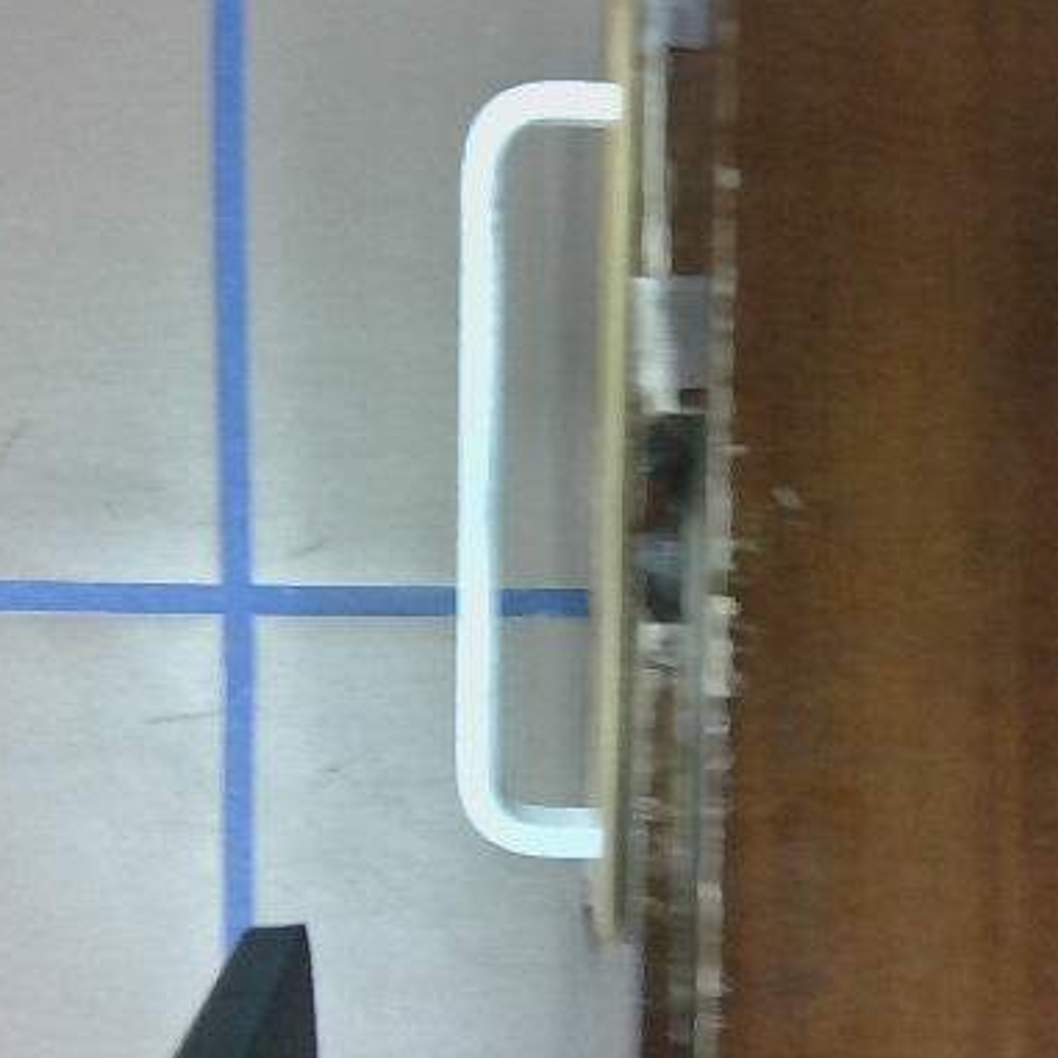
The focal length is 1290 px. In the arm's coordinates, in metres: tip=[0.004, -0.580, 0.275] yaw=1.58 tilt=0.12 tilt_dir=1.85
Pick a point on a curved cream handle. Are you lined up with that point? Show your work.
Curved cream handle: pixel (529, 828)
Going straight down, the gripper lands at: (604, 737)
Offset right in the image ~ -0.014 m
Offset up in the image ~ -0.027 m
Image right, in the arm's axes = (cos(yaw), sin(yaw)) = (cos(1.58), sin(1.58)) = (-0.009, 1.000)
Image up, in the arm's axes = (-sin(yaw), cos(yaw)) = (-1.000, -0.009)
Move = offset right * image right + offset up * image up = -0.014 * (-0.009, 1.000) + (-0.027) * (-1.000, -0.009) = (0.027, -0.014) m
Target = tip + move = (0.004, -0.580) + (0.027, -0.014) = (0.031, -0.594) m
Length of the move = sqrt(0.027**2 + (-0.014)**2) = 0.030 m
Lined up (within 0.02 m)? 0.030 >= 0.02, so no
